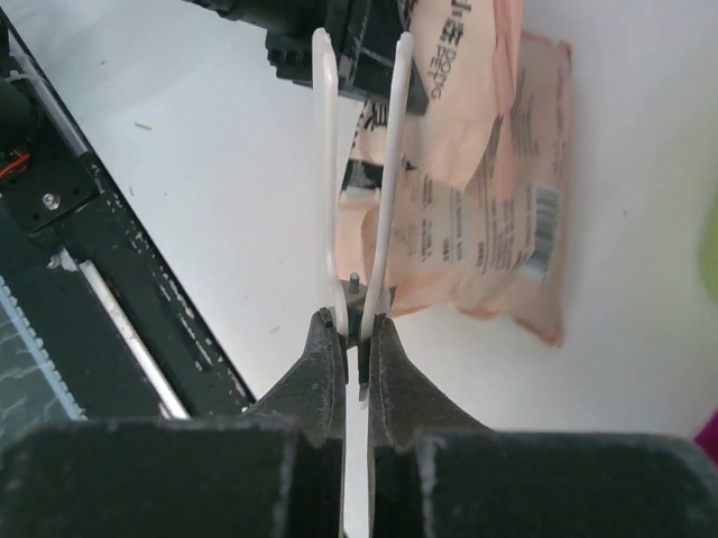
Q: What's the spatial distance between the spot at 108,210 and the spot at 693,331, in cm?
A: Somewhere around 53 cm.
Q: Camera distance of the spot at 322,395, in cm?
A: The depth is 9 cm.
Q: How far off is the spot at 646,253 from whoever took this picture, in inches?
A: About 17 in from the camera.
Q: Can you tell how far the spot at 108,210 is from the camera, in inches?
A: 17 in or so.
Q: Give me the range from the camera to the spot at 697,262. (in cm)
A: Roughly 43 cm.
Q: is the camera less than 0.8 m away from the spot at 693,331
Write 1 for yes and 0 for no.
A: 1
